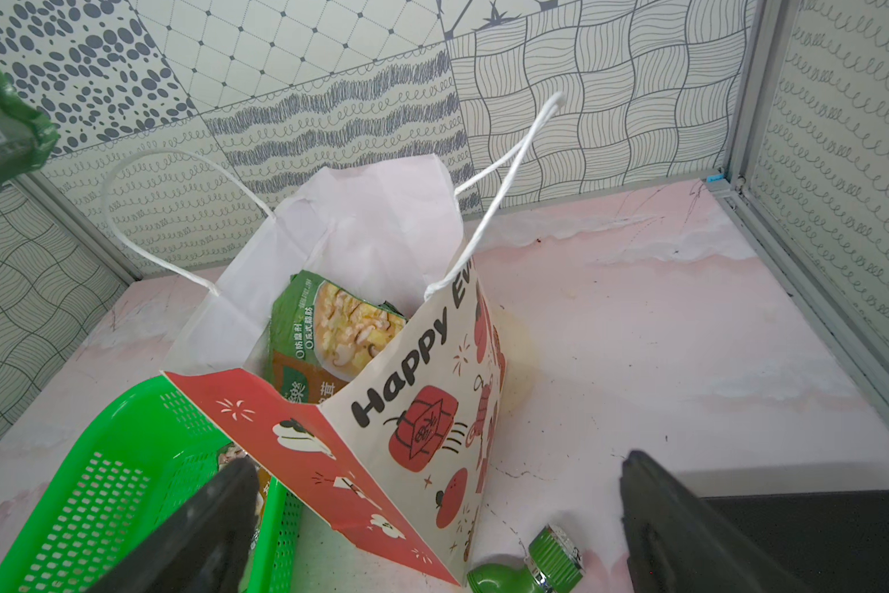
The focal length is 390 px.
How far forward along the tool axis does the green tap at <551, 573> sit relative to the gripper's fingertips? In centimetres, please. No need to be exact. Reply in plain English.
Approx. 9 cm.
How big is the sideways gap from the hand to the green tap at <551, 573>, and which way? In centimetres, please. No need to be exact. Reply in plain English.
About 9 cm right.
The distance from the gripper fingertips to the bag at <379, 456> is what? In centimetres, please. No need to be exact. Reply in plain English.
11 cm from the fingertips.
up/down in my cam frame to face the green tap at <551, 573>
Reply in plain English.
Down in the wrist-cam view.
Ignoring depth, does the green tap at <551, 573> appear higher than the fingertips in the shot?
No.
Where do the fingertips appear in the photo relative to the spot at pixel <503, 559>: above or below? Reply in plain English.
In the photo, the fingertips are above the spot at pixel <503, 559>.
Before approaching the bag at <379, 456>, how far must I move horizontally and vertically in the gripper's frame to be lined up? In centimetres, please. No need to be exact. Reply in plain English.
Shift 3 cm left and 8 cm down.
